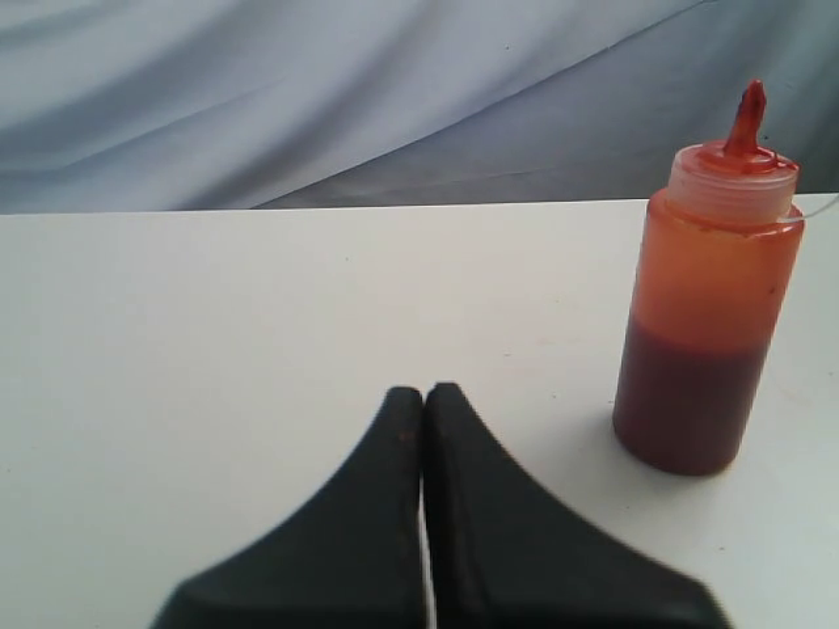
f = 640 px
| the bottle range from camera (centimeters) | 29.3 |
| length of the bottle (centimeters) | 20.3 |
